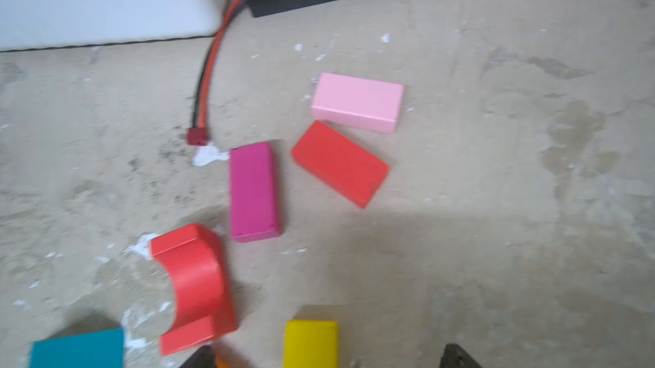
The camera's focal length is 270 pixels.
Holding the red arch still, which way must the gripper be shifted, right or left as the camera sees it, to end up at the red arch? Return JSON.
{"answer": "left"}
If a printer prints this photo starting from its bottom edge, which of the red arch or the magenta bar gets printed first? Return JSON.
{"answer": "the red arch"}
